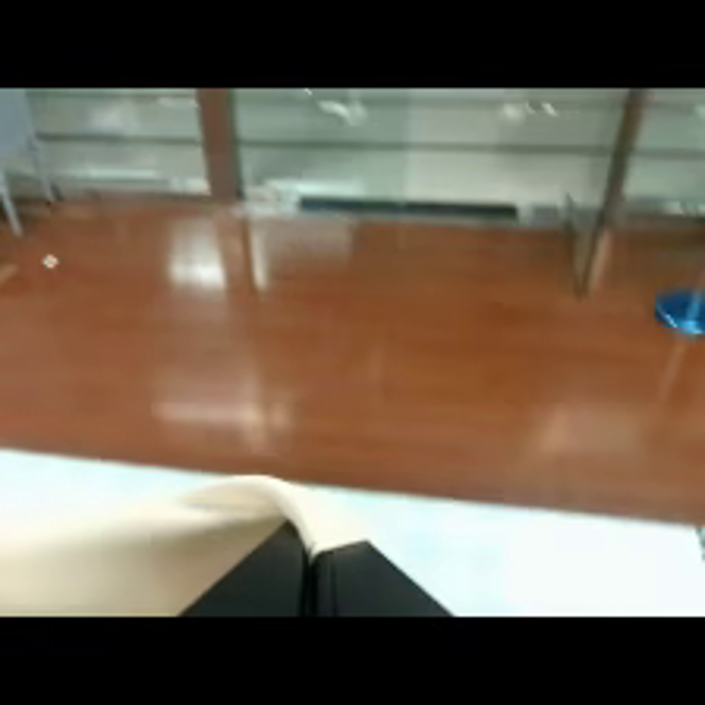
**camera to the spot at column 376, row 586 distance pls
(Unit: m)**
about 0.147 m

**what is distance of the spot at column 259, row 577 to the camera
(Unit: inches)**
about 5.9 in

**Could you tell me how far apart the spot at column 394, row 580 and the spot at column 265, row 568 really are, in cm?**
about 2.8 cm

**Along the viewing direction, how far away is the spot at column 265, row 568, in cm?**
about 15.6 cm

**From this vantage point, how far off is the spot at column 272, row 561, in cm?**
about 16.0 cm

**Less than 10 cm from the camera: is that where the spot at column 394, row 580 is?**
no

